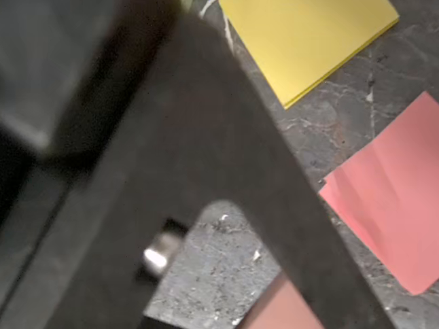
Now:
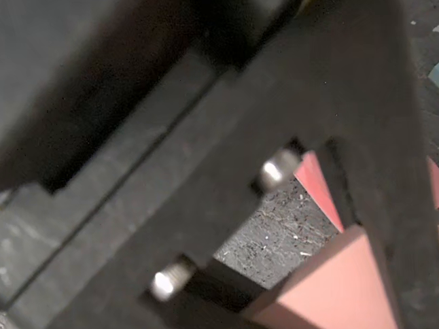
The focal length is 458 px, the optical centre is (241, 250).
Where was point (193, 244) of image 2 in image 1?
moved
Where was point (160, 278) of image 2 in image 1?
moved
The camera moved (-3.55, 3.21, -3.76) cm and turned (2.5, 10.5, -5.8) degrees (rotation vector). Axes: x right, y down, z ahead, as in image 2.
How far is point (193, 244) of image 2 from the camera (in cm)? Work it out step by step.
In image 1: it moved, so can't triangulate
Estimated depth ≈ 6.2 cm
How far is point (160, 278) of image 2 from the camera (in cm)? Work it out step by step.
In image 1: it moved, so can't triangulate
Estimated depth ≈ 6.4 cm
